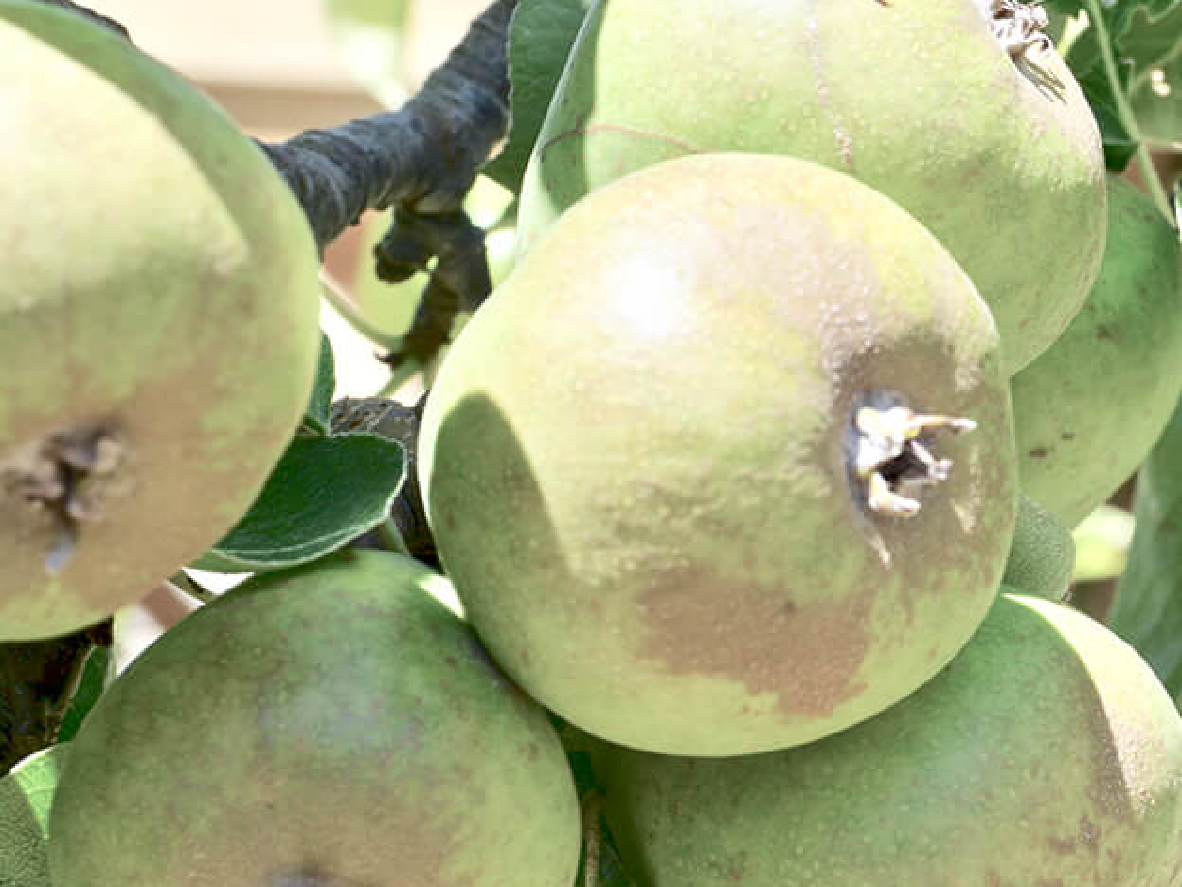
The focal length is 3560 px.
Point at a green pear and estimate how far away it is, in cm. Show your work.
Location: (726, 459)
Opposite edges: (550, 707), (900, 209)
Span in pixels = sqrt((900 - 550)^2 + (707 - 209)^2) = 609 px
True span: about 5.8 cm
Depth = focal length * true span / span in pixels = 3560 * 5.8 / 609 = 33.9 cm
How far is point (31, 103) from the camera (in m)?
0.30
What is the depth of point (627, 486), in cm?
33.6
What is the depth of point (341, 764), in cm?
33.5
